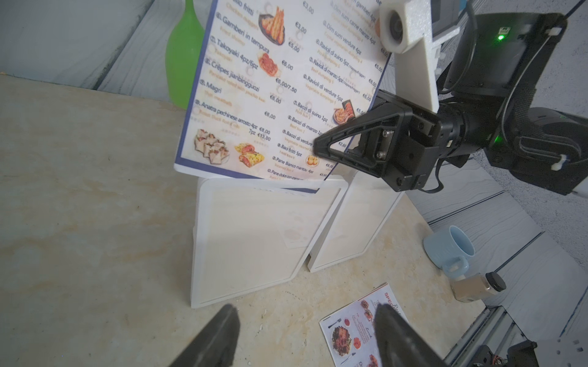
Operator: Estimate the blue mug at (x=448, y=245)'s real width, not how big it looks in the image.
Robot: 123 mm
Operator: Compare the depth of the blue mug at (x=448, y=245) and the DIM SUM INN menu at (x=295, y=59); which is closer to the camera?
Robot: the DIM SUM INN menu
